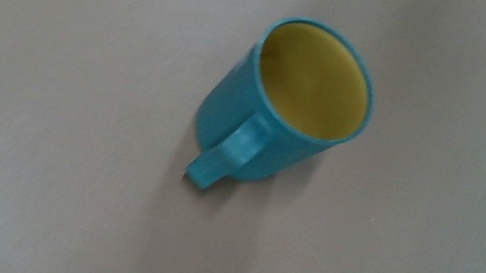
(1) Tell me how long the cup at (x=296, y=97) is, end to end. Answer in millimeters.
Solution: 117 millimeters.
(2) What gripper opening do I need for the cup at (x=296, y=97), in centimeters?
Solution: 7.1 centimeters.
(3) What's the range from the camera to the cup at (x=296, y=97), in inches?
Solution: 12.5 inches.
